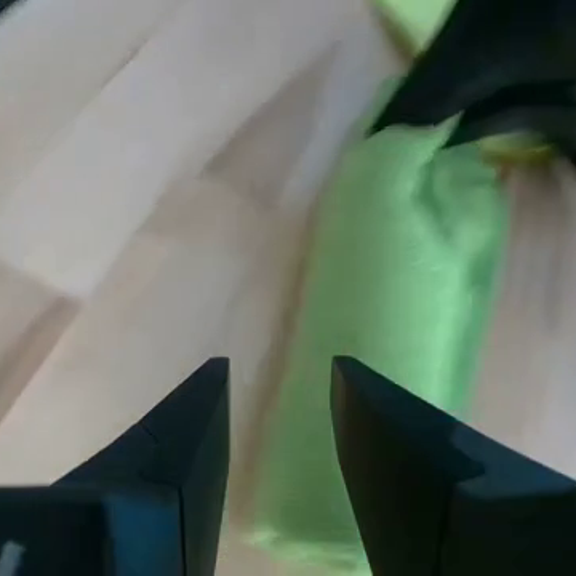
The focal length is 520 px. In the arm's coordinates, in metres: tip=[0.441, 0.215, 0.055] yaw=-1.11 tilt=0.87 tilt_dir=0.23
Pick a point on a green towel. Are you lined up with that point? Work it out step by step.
Green towel: at (412, 210)
Where the gripper would land if lowered straight down: (211, 438)
Error right in the picture ≈ 0.066 m
Error up in the picture ≈ 0.078 m
Picture right, in the arm's axes = (cos(yaw), sin(yaw)) = (cos(-1.11), sin(-1.11)) = (0.445, -0.896)
Picture up, in the arm's axes = (-sin(yaw), cos(yaw)) = (0.896, 0.445)
Move = error right * picture right + error up * picture up = 0.066 * (0.445, -0.896) + 0.078 * (0.896, 0.445) = (0.099, -0.024) m
Target = tip + move = (0.441, 0.215) + (0.099, -0.024) = (0.540, 0.191) m
Length of the move = sqrt(0.099^2 + (-0.024)^2) = 0.102 m
Lined up (within 0.02 m)? 0.102 >= 0.02, so no
